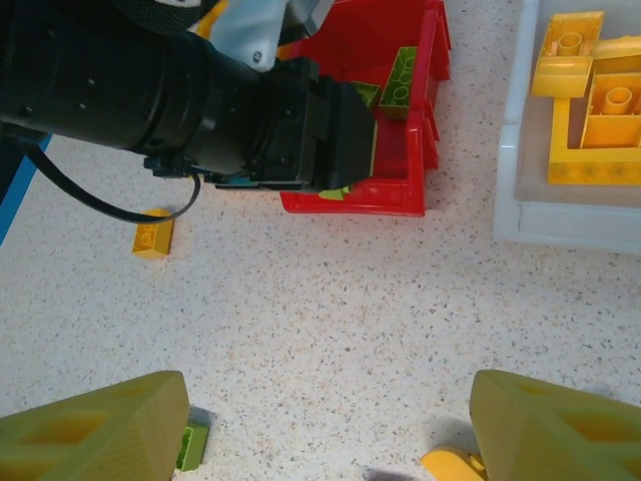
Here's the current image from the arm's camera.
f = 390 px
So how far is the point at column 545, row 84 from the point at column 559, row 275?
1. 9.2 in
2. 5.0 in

2.

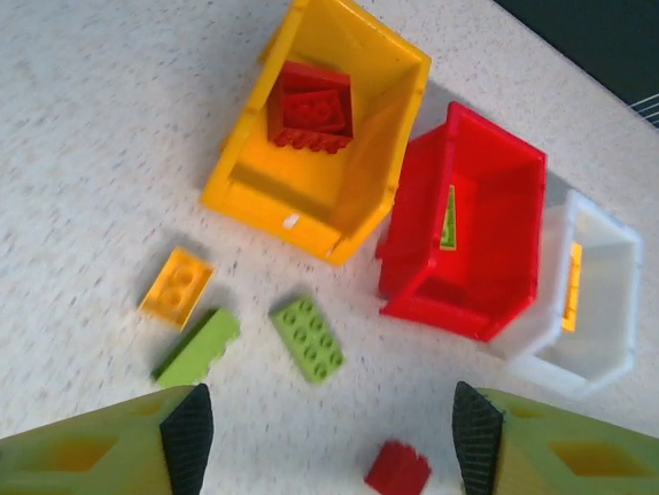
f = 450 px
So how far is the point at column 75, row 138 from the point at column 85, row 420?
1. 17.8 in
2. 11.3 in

2.

